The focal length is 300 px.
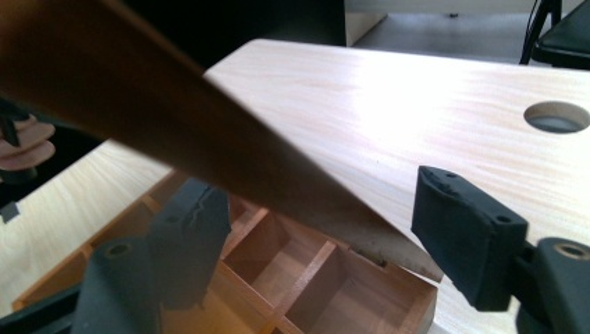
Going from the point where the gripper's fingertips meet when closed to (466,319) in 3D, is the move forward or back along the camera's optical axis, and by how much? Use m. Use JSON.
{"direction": "forward", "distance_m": 0.083}

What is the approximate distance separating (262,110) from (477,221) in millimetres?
396

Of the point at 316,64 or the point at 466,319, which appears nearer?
the point at 466,319

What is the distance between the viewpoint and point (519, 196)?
244mm

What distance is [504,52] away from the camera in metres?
1.497

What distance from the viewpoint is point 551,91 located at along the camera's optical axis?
1.034 ft

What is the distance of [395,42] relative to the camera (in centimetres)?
186.2

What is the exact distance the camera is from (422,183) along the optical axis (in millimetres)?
100

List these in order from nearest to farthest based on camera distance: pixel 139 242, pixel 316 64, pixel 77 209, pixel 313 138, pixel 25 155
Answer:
pixel 139 242 < pixel 25 155 < pixel 313 138 < pixel 77 209 < pixel 316 64

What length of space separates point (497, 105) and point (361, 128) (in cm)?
14.5

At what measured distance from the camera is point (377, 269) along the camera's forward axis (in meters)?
0.193

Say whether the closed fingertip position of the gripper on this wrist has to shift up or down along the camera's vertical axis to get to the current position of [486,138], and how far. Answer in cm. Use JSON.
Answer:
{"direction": "up", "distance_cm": 3.4}

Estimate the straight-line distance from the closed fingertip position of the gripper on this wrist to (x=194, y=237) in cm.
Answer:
5.4

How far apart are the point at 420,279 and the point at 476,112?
23.4cm

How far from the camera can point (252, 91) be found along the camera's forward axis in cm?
49.9

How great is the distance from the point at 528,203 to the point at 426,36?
1.874 metres

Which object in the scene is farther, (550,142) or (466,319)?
(550,142)

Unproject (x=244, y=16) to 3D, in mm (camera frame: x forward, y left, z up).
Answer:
(1190, 199, 595)

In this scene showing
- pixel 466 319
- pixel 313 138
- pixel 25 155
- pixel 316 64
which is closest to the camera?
pixel 466 319

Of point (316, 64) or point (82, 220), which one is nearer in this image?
point (82, 220)

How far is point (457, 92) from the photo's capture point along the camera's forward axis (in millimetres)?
355

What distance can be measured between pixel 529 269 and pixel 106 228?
0.308 m

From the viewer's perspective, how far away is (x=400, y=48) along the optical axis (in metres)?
1.804

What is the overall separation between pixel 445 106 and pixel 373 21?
198.6cm

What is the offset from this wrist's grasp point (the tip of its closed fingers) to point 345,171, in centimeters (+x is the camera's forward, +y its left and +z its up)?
(20.4, -4.5, 0.1)

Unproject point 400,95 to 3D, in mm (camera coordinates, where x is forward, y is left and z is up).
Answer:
(382, -133, 90)

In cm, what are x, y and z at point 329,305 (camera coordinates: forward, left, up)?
(22.5, -2.6, -10.4)
